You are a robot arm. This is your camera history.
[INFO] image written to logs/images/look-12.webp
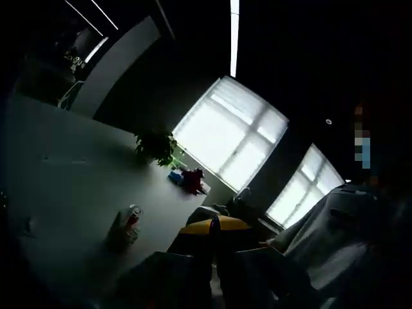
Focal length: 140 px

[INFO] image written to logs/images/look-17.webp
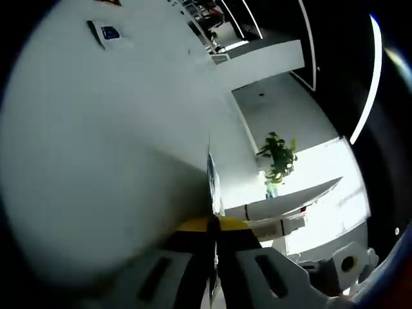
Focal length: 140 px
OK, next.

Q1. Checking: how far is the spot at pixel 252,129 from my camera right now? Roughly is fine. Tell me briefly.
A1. It's about 9 ft away.

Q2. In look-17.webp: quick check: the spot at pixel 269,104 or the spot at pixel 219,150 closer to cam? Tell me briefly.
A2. The spot at pixel 219,150 is the nearer one.

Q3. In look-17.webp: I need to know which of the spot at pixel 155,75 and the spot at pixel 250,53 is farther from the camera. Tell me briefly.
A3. I'd go with the spot at pixel 250,53.

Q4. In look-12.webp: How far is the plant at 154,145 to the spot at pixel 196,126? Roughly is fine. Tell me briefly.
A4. They're about 6 ft apart.

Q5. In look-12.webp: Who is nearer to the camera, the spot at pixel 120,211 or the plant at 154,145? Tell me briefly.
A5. Going with the spot at pixel 120,211.

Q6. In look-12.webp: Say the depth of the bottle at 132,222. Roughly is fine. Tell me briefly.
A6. 1 ft.

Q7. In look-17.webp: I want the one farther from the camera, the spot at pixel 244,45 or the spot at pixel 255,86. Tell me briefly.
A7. The spot at pixel 255,86 is deeper.

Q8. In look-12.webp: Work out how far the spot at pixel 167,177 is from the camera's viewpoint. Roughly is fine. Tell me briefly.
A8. Its depth is about 4 ft.

